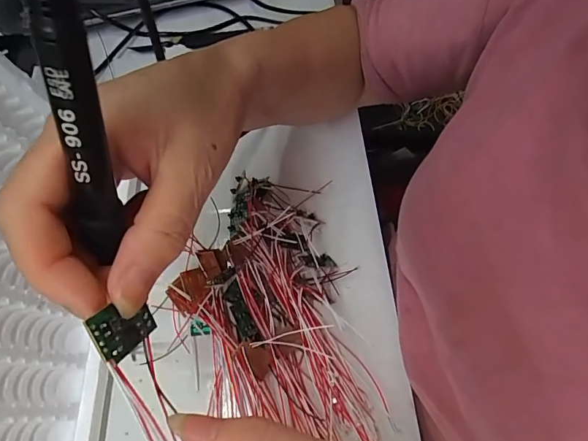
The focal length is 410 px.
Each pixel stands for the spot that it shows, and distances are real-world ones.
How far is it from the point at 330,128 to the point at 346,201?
0.07m

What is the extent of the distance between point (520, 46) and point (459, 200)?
88mm

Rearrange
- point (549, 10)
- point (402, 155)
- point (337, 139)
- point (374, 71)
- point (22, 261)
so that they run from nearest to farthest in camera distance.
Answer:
point (22, 261)
point (549, 10)
point (374, 71)
point (337, 139)
point (402, 155)

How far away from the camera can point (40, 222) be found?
130mm

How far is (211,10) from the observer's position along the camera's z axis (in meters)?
0.46

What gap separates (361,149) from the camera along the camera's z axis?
14.87 inches

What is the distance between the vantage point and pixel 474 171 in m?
0.23

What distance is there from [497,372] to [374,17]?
25.4 cm

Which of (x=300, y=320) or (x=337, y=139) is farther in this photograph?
(x=337, y=139)

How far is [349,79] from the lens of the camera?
1.083 feet

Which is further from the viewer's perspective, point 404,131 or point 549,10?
point 404,131

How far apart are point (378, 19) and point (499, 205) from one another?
180 mm

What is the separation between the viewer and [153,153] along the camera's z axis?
0.16m

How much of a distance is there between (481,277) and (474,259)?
10 mm

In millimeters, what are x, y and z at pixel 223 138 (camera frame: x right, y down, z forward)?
(-30, -35, 176)

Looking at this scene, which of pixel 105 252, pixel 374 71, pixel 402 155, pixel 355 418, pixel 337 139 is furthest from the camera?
pixel 402 155

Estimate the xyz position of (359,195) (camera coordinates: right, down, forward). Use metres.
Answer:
(0.058, -0.022, 0.365)

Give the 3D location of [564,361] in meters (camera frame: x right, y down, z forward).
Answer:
(0.116, 0.060, 0.180)

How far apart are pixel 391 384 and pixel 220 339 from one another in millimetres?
129

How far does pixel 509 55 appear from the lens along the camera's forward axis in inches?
8.87

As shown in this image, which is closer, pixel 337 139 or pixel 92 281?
pixel 92 281

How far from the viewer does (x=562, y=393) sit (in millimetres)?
179

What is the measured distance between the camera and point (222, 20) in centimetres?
46.0
